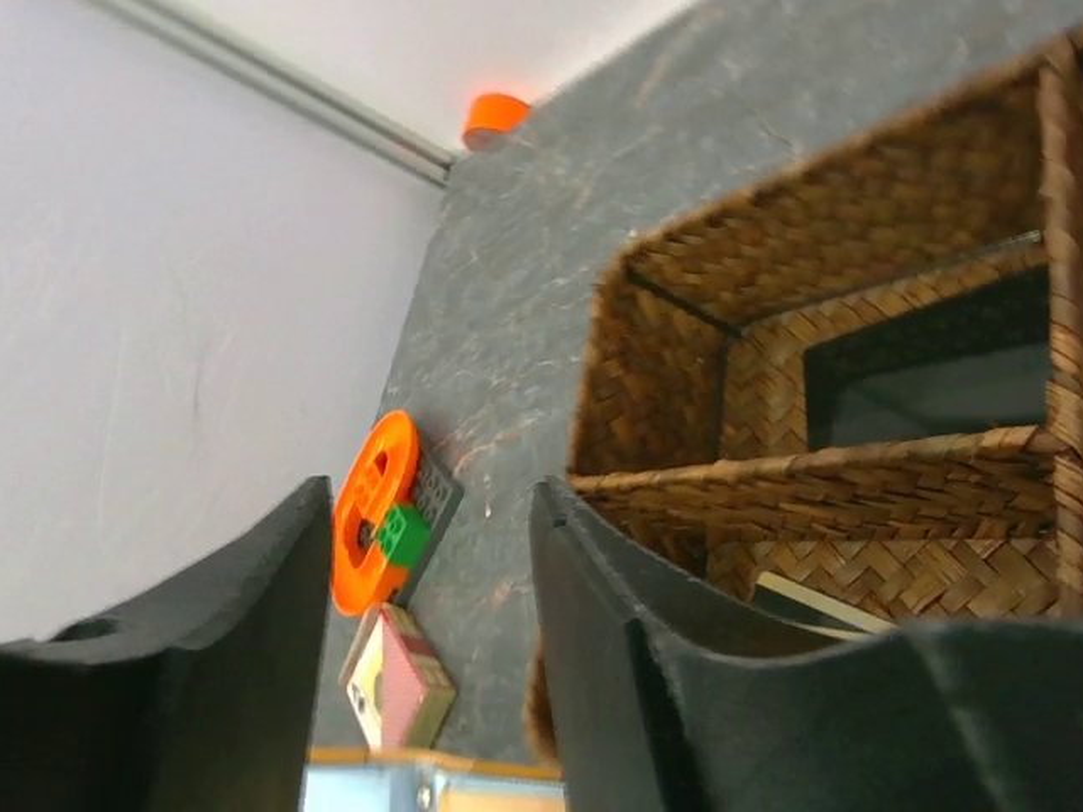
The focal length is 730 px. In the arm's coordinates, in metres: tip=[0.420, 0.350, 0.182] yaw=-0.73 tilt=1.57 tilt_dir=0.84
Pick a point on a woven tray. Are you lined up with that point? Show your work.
Woven tray: pixel (994, 523)
Where the gripper would land, going straight down: (899, 657)
Offset right in the image ≈ 0.044 m
Offset up in the image ≈ 0.021 m
Image right, in the arm's axes = (cos(yaw), sin(yaw)) = (cos(-0.73), sin(-0.73)) = (0.745, -0.667)
Image up, in the arm's axes = (-sin(yaw), cos(yaw)) = (0.667, 0.745)
Move = offset right × image right + offset up × image up = 0.044 × (0.745, -0.667) + 0.021 × (0.667, 0.745) = (0.047, -0.014) m
Goal = tip + move = (0.420, 0.350) + (0.047, -0.014) = (0.467, 0.336) m
Distance to move = √(0.047² + (-0.014)²) = 0.049 m
Lined up (within 0.02 m)? 0.049 ≥ 0.02, so no
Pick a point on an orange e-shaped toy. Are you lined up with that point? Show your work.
Orange e-shaped toy: pixel (381, 474)
Where the gripper would land, going straight down: (899, 657)
Offset right in the image ≈ -0.298 m
Offset up in the image ≈ 0.226 m
Image right, in the arm's axes = (cos(yaw), sin(yaw)) = (cos(-0.73), sin(-0.73)) = (0.745, -0.667)
Image up, in the arm's axes = (-sin(yaw), cos(yaw)) = (0.667, 0.745)
Move = offset right × image right + offset up × image up = -0.298 × (0.745, -0.667) + 0.226 × (0.667, 0.745) = (-0.071, 0.367) m
Goal = tip + move = (0.420, 0.350) + (-0.071, 0.367) = (0.349, 0.717) m
Distance to move = √((-0.071)² + 0.367²) = 0.374 m
Lined up (within 0.02 m)? 0.374 ≥ 0.02, so no
